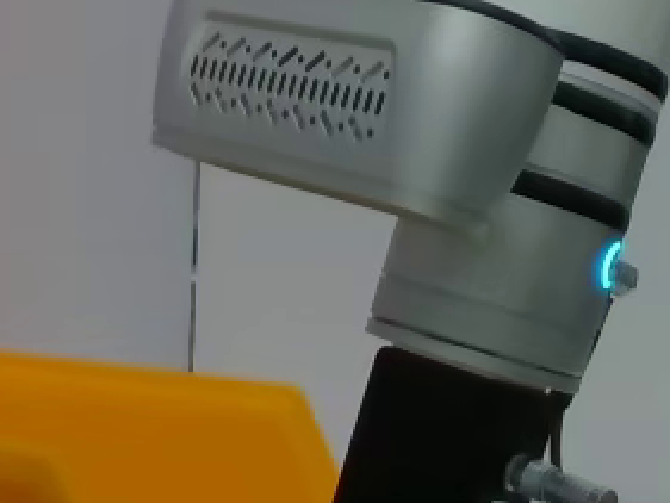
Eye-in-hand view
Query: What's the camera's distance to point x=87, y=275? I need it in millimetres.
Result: 815 millimetres
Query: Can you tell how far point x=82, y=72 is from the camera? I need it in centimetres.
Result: 79.8 centimetres
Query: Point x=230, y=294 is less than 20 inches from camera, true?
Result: No
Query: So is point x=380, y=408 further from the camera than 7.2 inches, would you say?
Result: Yes
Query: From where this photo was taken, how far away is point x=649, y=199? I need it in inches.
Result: 31.7 inches
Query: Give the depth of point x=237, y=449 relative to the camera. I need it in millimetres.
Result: 531 millimetres
